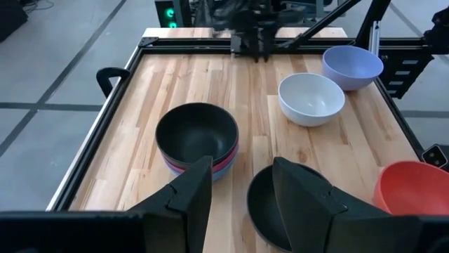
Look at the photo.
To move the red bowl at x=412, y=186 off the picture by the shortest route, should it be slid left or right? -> right
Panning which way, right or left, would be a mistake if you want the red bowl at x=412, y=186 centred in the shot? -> left
